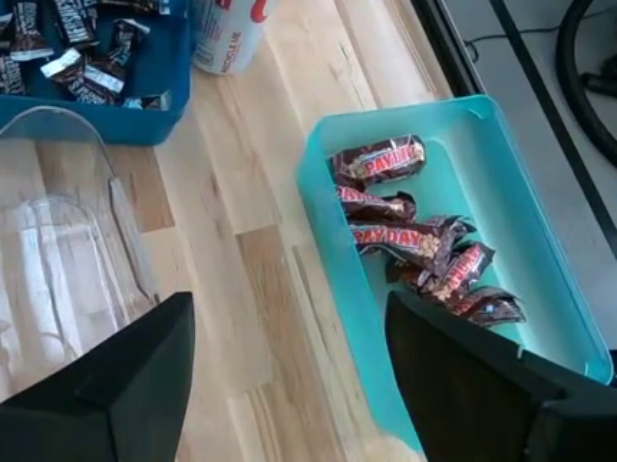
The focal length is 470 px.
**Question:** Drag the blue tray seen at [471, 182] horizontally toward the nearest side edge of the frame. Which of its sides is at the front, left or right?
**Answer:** right

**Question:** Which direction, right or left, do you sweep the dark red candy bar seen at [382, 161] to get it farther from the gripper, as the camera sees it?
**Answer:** right

